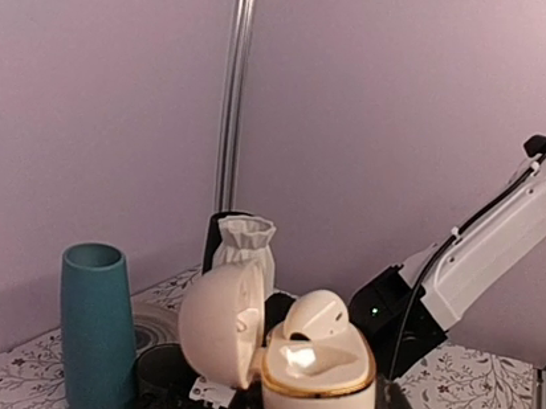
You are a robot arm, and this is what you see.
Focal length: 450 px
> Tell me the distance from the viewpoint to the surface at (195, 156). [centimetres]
I'd say 89.9 cm.
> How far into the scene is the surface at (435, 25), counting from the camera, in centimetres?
It's 70.5 cm away.
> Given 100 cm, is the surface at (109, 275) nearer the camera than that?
yes
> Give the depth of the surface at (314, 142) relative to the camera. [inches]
Estimated at 34.4 in.
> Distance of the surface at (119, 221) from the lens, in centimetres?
Its depth is about 75.8 cm.
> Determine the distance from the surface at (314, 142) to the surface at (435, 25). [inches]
Approximately 12.6 in.
